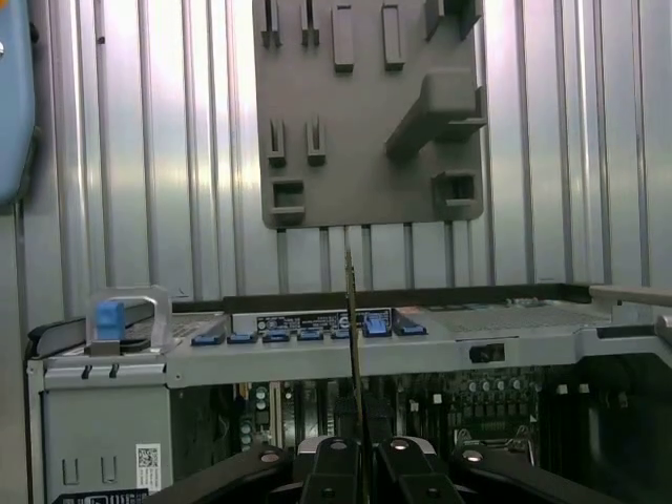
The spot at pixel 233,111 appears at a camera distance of 15.3 inches.
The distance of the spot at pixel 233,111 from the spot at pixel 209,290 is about 6.6 inches.
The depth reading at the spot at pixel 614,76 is 16.0 inches.
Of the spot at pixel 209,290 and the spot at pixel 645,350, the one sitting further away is the spot at pixel 209,290.
